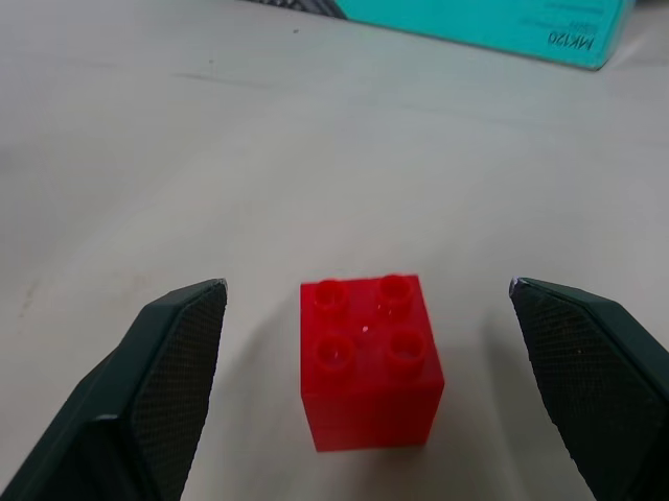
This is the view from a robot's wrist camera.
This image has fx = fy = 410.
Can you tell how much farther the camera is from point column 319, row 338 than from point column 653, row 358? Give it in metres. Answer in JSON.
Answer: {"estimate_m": 0.029}
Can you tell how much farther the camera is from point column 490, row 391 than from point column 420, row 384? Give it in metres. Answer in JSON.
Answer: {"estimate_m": 0.024}
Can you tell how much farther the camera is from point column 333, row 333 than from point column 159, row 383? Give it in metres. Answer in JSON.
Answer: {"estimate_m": 0.029}
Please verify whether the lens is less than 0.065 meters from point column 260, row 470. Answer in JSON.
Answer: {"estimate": false}
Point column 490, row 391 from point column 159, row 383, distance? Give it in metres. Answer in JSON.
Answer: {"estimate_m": 0.082}
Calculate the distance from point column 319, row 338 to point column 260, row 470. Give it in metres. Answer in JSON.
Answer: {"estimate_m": 0.039}
